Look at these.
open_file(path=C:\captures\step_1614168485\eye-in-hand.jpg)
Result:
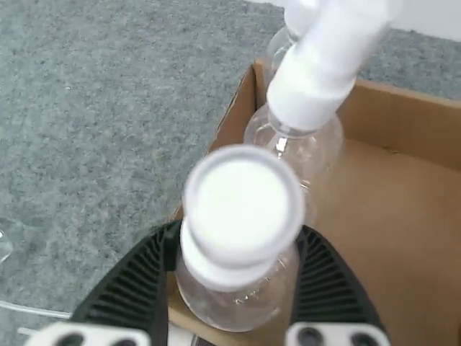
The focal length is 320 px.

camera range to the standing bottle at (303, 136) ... 0.124m.
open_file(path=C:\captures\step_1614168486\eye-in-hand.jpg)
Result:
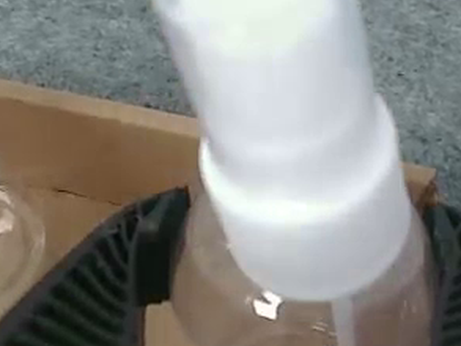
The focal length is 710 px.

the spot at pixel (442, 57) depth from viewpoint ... 0.220m.
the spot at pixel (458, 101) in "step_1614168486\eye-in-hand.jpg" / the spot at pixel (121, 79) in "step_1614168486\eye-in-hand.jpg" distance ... 0.106m.
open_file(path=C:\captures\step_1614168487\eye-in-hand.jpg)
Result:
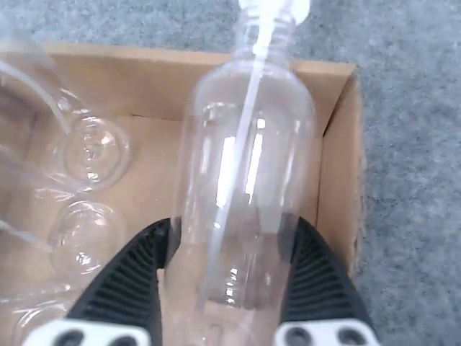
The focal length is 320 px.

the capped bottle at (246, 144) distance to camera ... 0.103m.
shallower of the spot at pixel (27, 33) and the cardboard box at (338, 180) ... The cardboard box at (338, 180).
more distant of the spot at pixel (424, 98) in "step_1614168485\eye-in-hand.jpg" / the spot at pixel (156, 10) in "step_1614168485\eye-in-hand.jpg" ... The spot at pixel (156, 10) in "step_1614168485\eye-in-hand.jpg".
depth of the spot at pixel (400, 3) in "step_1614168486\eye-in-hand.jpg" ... 0.232m.
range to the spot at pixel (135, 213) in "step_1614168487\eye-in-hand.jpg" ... 0.161m.
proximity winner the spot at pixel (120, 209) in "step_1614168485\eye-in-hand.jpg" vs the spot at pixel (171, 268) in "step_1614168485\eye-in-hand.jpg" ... The spot at pixel (171, 268) in "step_1614168485\eye-in-hand.jpg".
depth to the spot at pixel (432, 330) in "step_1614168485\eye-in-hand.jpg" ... 0.175m.
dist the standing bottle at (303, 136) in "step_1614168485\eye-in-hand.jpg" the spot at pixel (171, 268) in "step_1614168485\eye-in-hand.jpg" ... 0.068m.
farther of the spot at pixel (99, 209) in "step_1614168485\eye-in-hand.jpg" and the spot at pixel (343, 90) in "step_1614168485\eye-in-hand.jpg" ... The spot at pixel (99, 209) in "step_1614168485\eye-in-hand.jpg".
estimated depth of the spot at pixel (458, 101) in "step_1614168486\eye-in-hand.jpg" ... 0.213m.
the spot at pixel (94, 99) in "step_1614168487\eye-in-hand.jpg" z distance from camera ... 0.161m.
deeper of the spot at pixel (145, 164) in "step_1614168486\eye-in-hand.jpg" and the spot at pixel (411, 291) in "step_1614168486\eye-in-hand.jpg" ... The spot at pixel (145, 164) in "step_1614168486\eye-in-hand.jpg".
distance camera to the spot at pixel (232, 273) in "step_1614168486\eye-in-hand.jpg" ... 0.106m.
